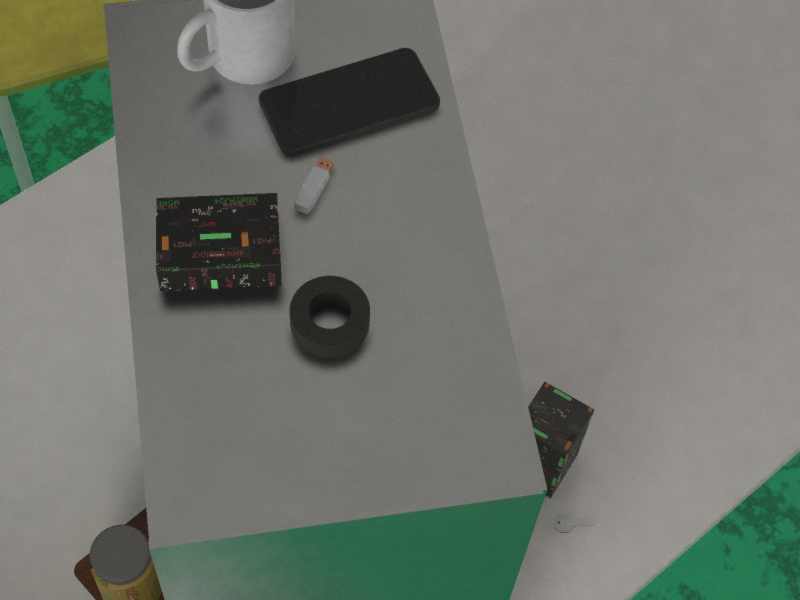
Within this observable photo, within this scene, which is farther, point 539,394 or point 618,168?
point 618,168

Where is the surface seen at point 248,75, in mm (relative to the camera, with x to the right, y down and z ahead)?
(-127, -188, 1200)

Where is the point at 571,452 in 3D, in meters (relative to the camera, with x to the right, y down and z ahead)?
(0.195, 0.173, 1.627)

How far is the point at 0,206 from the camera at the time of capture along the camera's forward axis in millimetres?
1865

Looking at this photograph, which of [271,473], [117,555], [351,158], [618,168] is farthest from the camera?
[618,168]

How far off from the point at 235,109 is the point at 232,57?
0.043m

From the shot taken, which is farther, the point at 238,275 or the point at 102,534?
the point at 102,534

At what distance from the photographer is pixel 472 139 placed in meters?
1.952

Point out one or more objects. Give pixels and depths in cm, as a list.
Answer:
- phone (348, 101): 119.6 cm
- box (558, 431): 159.7 cm

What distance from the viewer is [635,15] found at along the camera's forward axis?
6.814 feet

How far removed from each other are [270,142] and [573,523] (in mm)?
703

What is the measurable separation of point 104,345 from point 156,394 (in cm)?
73.2

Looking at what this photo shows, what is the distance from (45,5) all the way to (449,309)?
1697 millimetres

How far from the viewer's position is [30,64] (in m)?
2.502

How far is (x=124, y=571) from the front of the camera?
150.7 centimetres

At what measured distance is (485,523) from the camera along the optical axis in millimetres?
1070

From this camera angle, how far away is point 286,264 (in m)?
1.123

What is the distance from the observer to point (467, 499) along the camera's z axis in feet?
3.380
